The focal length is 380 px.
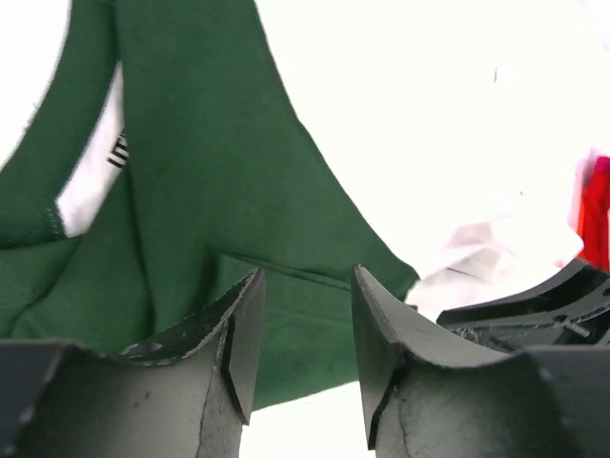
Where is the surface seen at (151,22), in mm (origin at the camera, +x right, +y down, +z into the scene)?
(-79, -103, 182)

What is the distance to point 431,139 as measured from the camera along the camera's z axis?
0.35 metres

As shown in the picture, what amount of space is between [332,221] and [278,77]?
102 millimetres

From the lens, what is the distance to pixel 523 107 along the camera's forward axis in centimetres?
45.6

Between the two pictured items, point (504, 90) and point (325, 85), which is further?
point (504, 90)

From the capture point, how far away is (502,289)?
17.72 inches

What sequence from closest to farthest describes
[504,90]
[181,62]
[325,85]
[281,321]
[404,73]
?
[181,62] → [281,321] → [325,85] → [404,73] → [504,90]

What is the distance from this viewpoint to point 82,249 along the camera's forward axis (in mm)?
173

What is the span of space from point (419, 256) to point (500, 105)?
0.708ft

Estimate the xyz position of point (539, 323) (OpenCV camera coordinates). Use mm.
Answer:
(156, 63, 252)

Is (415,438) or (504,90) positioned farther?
(504,90)

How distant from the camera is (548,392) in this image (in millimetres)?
31

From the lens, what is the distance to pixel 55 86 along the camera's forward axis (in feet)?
0.56

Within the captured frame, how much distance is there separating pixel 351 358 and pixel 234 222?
138 millimetres

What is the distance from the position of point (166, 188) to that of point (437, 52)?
0.28 meters

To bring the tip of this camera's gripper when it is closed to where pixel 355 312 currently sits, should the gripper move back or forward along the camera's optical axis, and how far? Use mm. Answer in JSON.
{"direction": "back", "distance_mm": 21}

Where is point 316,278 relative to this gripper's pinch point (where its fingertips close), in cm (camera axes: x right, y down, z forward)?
(0.6, 1.4, 11.2)

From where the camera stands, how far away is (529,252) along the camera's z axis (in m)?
0.49

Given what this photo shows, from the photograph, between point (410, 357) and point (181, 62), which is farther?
point (181, 62)

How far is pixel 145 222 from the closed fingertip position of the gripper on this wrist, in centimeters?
9.4

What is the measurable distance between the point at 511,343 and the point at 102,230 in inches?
10.71

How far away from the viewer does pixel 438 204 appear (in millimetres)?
358

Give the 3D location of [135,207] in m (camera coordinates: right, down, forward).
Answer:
(-0.088, -0.012, 0.188)

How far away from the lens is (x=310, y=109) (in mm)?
261

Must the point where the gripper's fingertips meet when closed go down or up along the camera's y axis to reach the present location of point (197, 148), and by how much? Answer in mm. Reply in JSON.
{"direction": "up", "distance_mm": 64}

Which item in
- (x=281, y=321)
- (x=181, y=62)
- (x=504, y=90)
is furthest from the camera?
(x=504, y=90)

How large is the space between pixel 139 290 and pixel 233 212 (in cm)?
6.6
